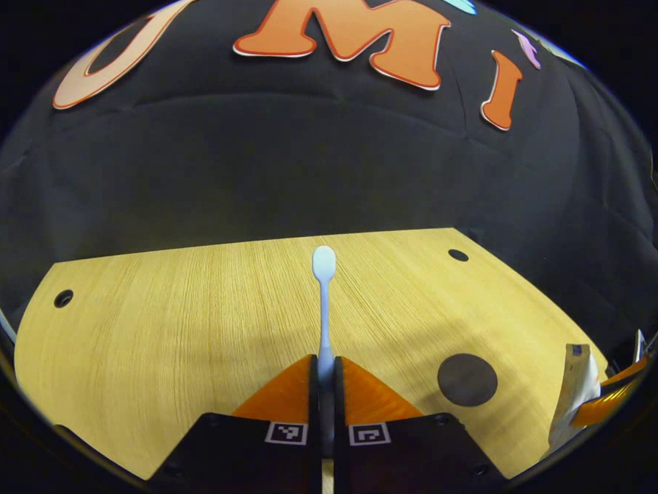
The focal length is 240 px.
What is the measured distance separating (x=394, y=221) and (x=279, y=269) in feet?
0.99

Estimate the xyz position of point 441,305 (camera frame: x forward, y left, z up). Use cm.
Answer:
(34.4, -18.6, -10.7)

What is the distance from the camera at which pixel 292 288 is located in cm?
34.6

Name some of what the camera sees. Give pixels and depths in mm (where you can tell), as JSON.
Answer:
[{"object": "tube", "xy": [576, 386]}, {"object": "white toothbrush", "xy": [324, 305]}, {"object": "coaster", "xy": [467, 379], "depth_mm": 217}, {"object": "wooden desktop", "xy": [170, 342], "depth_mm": 213}]

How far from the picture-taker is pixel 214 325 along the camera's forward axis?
0.26 m

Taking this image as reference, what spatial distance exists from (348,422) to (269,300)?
0.870ft

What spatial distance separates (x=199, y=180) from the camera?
32.3cm

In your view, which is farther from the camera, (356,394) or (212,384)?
(212,384)

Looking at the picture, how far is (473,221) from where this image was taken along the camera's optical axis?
2.125 ft

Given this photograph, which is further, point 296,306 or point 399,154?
point 399,154

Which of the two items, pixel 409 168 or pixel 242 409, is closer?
pixel 242 409

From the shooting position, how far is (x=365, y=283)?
37.5cm

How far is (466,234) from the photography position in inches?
26.51

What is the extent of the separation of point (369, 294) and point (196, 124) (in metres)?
0.40

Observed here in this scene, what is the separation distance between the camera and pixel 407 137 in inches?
15.89

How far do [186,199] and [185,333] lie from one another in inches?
9.50

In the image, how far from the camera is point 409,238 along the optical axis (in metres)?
0.55

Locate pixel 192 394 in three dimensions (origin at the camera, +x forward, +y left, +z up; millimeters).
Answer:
(164, 139, -168)
